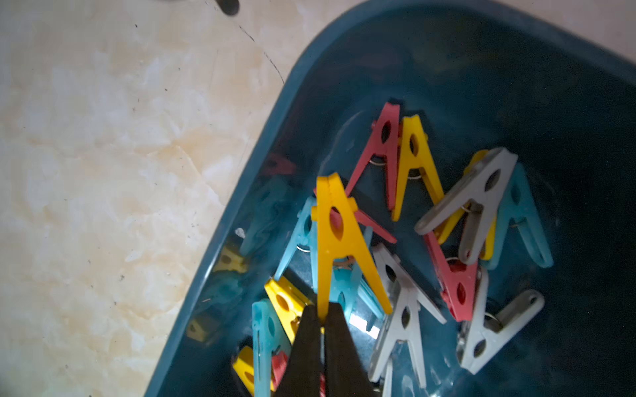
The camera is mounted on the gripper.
What's the length of the vector from point (192, 82) to the yellow clothespin at (339, 237)? Report lengths in cm. Round it. Tell me briefly. Close to 15 cm.
Is it point (82, 160) or the yellow clothespin at (339, 237) that's farther from the camera? Tell me briefly. Point (82, 160) is further away.
How much distance separates the camera from point (192, 82)? Report lengths in cm. Round it. Tell me briefly. It's roughly 16 cm from the lens.
Which is more close to camera, point (148, 266) or point (373, 230)? Tell me briefly. Closer: point (373, 230)
What's the depth to point (206, 165)? Report lengths in cm. Round it. Tell me briefly. About 16 cm from the camera.
Q: distance between point (499, 277) and point (82, 160)? Report lengths in cm. Round it. Tell me briefly. About 30 cm, straight-line.
Distance of point (484, 340) from the lens? Report lengths in cm. Round it. Tell me briefly. It's roughly 13 cm from the lens.
Guess how far point (499, 277) is from the lens. Report lengths in cm. Round it. Tell me briefly. Estimated at 13 cm.
